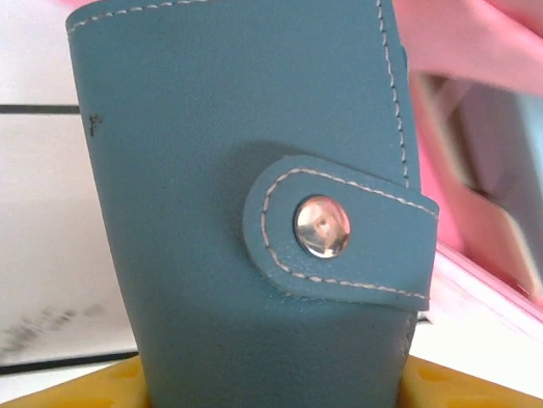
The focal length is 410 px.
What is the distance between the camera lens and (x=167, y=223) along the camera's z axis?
61 mm

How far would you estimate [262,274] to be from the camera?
6.0 centimetres

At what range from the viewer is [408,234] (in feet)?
0.217

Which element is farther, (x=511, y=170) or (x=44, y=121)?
(x=44, y=121)

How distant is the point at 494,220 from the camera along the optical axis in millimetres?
155

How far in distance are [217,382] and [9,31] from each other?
0.571 feet

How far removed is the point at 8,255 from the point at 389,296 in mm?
148

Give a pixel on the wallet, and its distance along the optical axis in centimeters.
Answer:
(256, 232), 5.6 centimeters

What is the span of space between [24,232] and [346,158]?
14.3cm

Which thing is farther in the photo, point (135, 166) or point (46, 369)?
point (46, 369)

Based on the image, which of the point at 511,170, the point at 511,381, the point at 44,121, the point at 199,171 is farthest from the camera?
the point at 511,381

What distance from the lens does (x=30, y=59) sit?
0.169 metres

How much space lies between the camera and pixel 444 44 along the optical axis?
11.7 cm

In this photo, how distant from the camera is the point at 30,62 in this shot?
6.62 inches

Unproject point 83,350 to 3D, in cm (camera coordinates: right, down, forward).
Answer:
(-7.2, 5.6, 15.4)

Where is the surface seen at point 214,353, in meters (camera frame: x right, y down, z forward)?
(-0.009, 0.023, 0.062)

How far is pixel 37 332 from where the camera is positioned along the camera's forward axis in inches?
5.96

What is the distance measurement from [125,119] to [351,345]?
4.9cm
